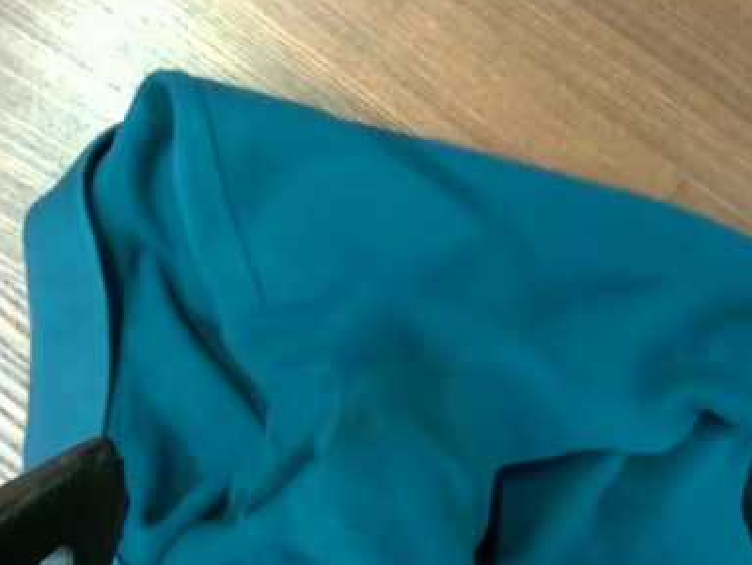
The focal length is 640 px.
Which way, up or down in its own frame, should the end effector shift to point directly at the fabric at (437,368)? down
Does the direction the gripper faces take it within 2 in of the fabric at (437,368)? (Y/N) N
